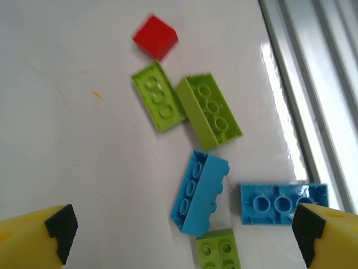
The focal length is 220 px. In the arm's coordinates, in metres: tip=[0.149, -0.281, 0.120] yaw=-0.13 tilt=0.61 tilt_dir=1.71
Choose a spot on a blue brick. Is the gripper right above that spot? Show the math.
Blue brick: at (199, 192)
Where the gripper would land: (201, 193)
Offset right in the image ≈ -0.001 m
Offset up in the image ≈ 0.001 m
Image right, in the arm's axes = (cos(yaw), sin(yaw)) = (cos(-0.13), sin(-0.13)) = (0.992, -0.130)
Image up, in the arm's axes = (-sin(yaw), cos(yaw)) = (0.130, 0.992)
Move = offset right × image right + offset up × image up = -0.001 × (0.992, -0.130) + 0.001 × (0.130, 0.992) = (-0.001, 0.001) m
Target = tip + move = (0.149, -0.281) + (-0.001, 0.001) = (0.148, -0.280) m
Length of the move = √((-0.001)² + 0.001²) = 0.001 m
Lined up (within 0.02 m)? 0.001 < 0.02, so yes
